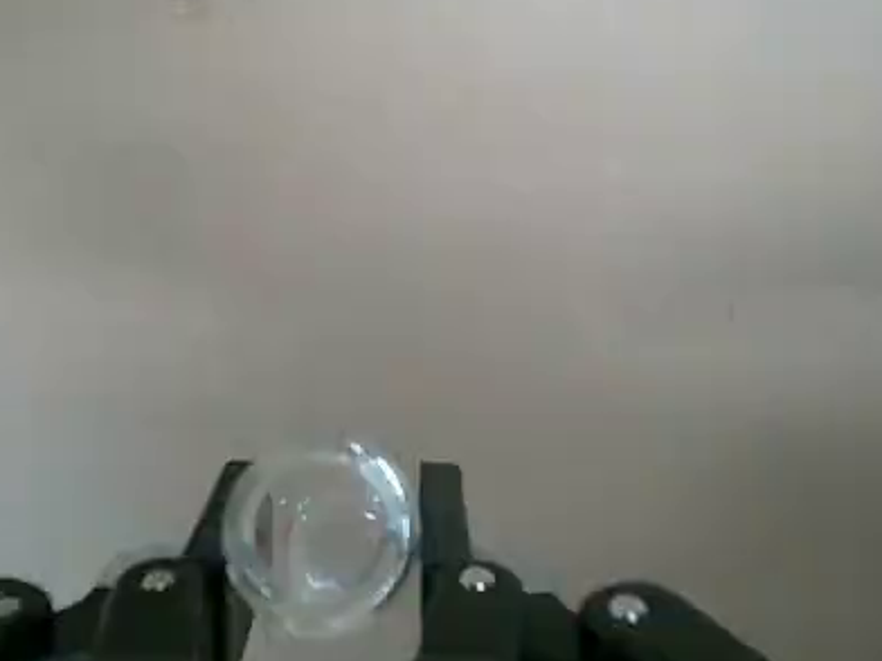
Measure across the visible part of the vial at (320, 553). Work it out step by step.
Actual size ≈ 2.8 cm
Opposite edges: (304, 450), (334, 635)
Size in the image = √((334 − 304)² + (635 − 450)²) = 187 px
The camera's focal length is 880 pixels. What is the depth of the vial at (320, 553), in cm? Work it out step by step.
Distance from the camera = focal length × actual size / size in the image = 880 × 2.8 / 187 = 13.2 cm
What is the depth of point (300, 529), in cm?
13.6
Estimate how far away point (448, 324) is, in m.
0.303
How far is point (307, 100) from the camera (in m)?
0.318
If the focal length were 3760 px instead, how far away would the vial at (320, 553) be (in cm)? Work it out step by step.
Distance from the camera = focal length × actual size / size in the image = 3760 × 2.8 / 187 = 56.3 cm
